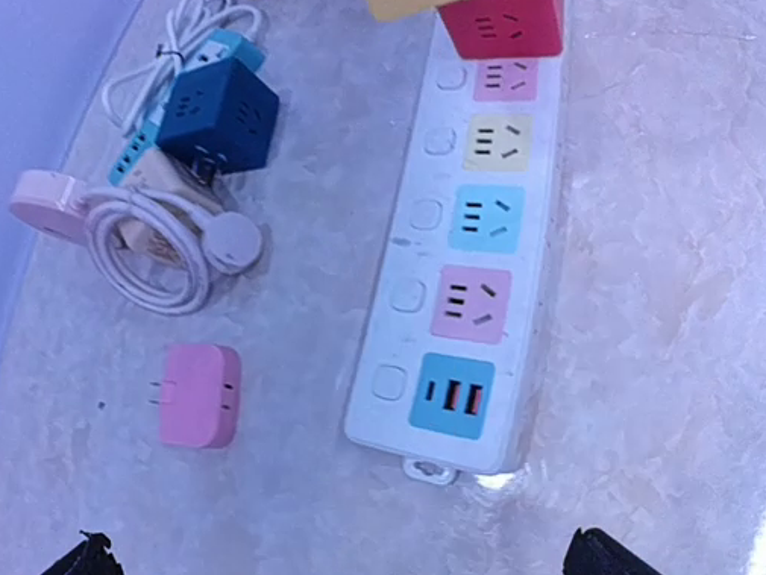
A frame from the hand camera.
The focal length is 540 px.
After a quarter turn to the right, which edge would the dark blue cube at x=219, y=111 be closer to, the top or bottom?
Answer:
top
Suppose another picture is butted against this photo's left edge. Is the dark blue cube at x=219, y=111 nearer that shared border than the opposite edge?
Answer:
yes
